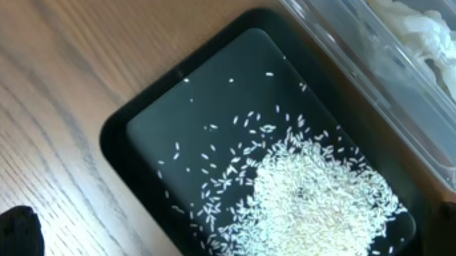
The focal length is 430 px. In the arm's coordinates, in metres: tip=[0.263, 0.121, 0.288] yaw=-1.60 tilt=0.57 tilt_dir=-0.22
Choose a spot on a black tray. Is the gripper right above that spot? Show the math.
Black tray: at (251, 72)
Going straight down, the gripper lands at: (188, 147)
Gap right in the picture ≈ 0.056 m
Gap up in the picture ≈ 0.070 m
Picture right, in the arm's axes = (cos(yaw), sin(yaw)) = (cos(-1.60), sin(-1.60)) = (-0.029, -1.000)
Picture up, in the arm's axes = (-sin(yaw), cos(yaw)) = (1.000, -0.029)
Move = gap right · picture right + gap up · picture up = 0.056 · (-0.029, -1.000) + 0.070 · (1.000, -0.029) = (0.068, -0.058) m
Goal = tip + move = (0.263, 0.121) + (0.068, -0.058) = (0.331, 0.063) m
Length of the move = √(0.068² + (-0.058)²) = 0.089 m
Lined up (within 0.02 m)? 0.089 ≥ 0.02, so no
